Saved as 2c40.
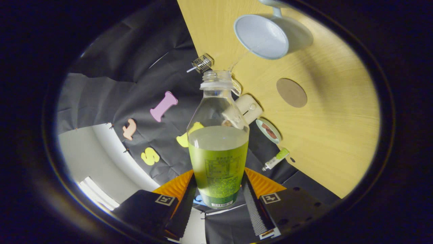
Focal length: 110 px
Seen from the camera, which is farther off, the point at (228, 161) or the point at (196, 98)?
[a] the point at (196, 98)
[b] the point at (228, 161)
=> [a]
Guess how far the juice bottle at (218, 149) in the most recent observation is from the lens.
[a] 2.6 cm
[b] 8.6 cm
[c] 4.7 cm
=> [b]
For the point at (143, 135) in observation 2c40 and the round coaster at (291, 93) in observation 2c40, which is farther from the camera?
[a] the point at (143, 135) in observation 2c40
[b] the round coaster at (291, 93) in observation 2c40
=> [a]
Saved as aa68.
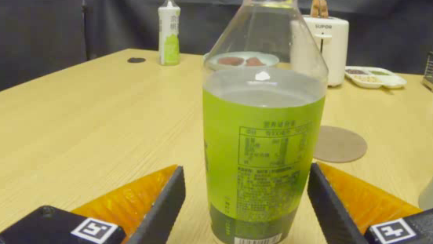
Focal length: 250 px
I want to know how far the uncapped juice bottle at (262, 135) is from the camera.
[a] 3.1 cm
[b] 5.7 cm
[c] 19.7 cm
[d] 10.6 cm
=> [d]
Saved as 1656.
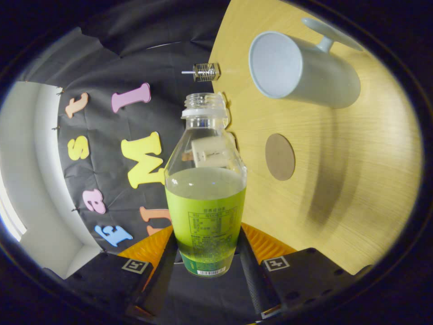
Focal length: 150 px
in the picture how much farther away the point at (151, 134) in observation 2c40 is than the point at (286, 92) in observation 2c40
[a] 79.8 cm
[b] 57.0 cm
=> [b]
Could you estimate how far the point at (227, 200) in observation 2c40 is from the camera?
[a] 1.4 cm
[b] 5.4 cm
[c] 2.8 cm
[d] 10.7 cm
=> [d]
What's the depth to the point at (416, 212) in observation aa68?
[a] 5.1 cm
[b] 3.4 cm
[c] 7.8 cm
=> [c]
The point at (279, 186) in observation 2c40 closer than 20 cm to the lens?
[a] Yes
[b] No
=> [a]
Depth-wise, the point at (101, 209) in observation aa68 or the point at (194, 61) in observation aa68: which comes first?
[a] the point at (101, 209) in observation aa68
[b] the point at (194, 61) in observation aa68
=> [a]
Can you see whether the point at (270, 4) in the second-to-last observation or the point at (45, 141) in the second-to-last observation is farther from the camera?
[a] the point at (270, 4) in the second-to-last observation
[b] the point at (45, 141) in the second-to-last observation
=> [b]
